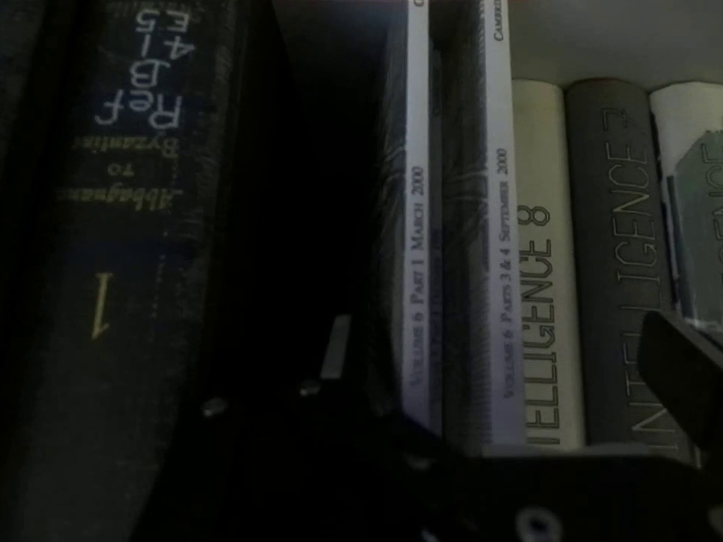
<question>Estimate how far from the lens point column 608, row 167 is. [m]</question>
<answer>0.208 m</answer>
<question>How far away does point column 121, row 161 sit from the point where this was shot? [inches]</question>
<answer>5.3 in</answer>
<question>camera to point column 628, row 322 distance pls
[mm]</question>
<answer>189 mm</answer>
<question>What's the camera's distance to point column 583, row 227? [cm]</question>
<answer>20.3 cm</answer>
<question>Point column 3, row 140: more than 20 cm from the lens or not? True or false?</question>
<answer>false</answer>
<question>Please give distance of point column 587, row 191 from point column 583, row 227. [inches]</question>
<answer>0.6 in</answer>
